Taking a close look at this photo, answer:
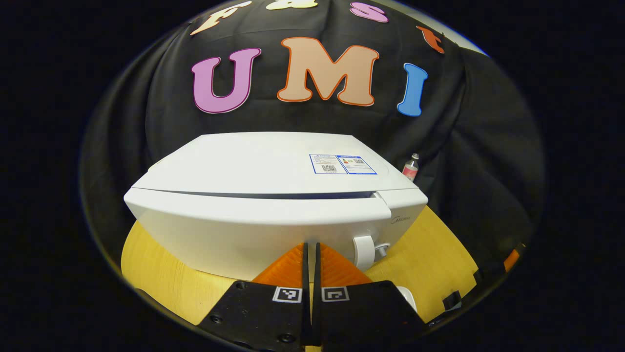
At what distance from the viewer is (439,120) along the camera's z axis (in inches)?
19.31

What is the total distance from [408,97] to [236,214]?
0.670 meters

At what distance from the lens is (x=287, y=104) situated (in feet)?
1.563

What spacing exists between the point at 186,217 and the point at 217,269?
0.150 meters

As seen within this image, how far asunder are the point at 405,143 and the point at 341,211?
22.58 inches

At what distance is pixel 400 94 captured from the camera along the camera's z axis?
0.440 metres

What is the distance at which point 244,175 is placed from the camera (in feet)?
0.518

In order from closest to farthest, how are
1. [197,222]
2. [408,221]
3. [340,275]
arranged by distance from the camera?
[340,275]
[197,222]
[408,221]

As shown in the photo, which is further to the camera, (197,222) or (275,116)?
(275,116)

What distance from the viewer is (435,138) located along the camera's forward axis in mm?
544

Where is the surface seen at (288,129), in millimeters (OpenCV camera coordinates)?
(-89, -202, 532)

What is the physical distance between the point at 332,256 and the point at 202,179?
157 mm

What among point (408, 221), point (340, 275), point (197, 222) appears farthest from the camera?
point (408, 221)

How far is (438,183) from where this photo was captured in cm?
67.6

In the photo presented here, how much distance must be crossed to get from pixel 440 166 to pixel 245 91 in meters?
0.979

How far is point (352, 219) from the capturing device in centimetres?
12.7

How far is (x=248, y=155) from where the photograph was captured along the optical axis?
202mm

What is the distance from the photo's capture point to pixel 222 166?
169mm

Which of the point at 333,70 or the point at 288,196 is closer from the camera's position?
the point at 288,196

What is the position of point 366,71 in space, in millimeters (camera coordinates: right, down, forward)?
(183, -417, 389)

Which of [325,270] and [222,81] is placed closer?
[325,270]

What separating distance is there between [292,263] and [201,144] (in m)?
0.274

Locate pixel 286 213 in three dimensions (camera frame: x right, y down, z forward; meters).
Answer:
(-0.021, 0.032, 0.121)
